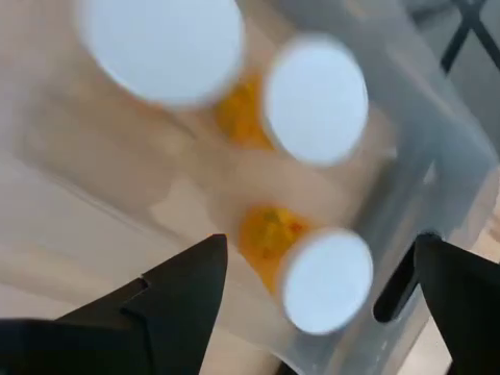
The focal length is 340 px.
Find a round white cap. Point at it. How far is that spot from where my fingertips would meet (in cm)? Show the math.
Where the fingertips would meet: at (327, 246), depth: about 10.9 cm
Round white cap: at (327, 267), depth: about 13.9 cm
Ahead = object depth - fingertip depth = 13.9 - 10.9 = 3.0 cm
Right of the fingertips: about 0.3 cm
Down from the fingertips: about 1.4 cm
Distance = sqrt(ahead^2 + right^2 + down^2) = sqrt(3.0^2 + 0.3^2 + 1.4^2) = 3.3 cm
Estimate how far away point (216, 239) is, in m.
0.10
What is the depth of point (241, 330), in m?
0.20
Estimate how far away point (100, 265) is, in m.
0.16
